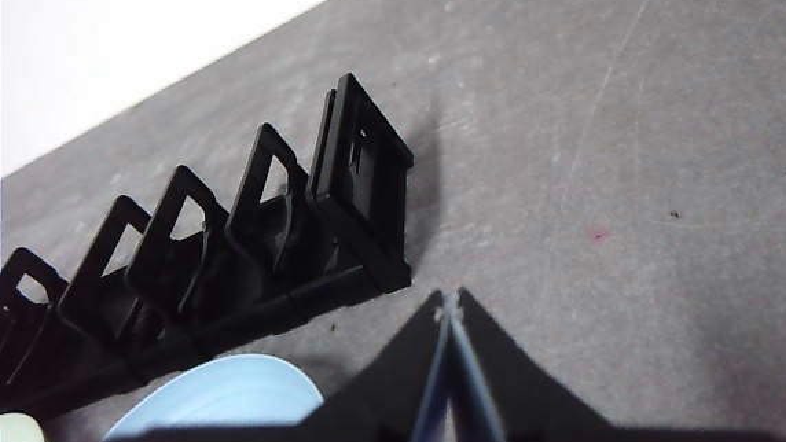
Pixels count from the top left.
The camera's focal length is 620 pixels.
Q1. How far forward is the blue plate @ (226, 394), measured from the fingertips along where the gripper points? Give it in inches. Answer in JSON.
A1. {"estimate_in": 6.5}

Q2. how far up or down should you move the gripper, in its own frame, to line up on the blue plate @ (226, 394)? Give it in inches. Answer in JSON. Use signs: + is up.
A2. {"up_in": -6.3}

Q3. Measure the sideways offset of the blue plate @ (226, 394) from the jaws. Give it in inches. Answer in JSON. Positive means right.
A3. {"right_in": -4.9}

